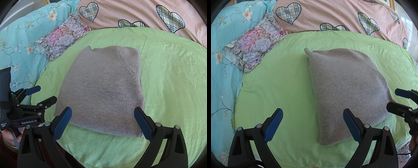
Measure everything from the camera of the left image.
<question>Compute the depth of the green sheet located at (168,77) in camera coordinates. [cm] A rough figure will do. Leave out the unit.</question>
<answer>20</answer>
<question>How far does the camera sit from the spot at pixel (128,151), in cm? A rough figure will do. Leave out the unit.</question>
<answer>12</answer>
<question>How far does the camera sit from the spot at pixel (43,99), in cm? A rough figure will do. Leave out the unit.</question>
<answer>28</answer>
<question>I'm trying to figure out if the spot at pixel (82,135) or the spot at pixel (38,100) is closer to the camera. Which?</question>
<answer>spot at pixel (82,135)</answer>
